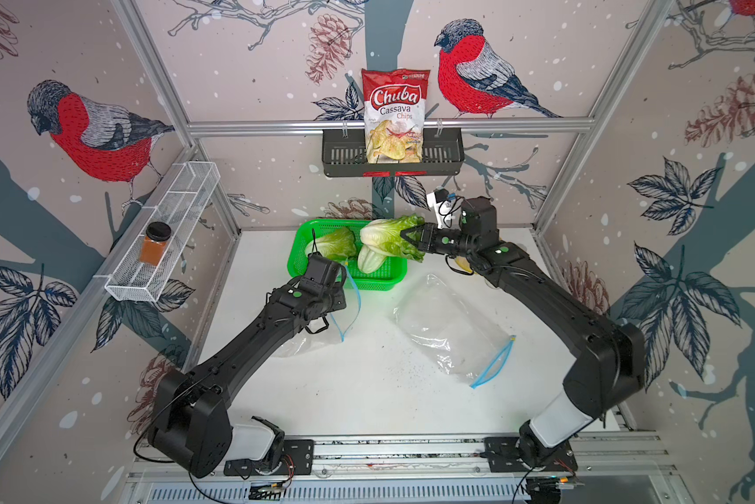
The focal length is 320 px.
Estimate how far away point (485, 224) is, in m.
0.62
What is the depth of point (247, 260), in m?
1.15
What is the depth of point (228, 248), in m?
1.25
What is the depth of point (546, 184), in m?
1.17
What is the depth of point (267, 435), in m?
0.63
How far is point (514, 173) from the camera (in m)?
1.14
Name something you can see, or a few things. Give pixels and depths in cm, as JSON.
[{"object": "aluminium rail", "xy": [333, 457], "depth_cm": 76.1}]
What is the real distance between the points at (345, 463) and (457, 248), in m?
0.56
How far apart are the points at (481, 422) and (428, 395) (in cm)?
14.2
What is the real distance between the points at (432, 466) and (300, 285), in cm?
51.9
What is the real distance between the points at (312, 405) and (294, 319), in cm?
39.8
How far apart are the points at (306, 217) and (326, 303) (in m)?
0.64
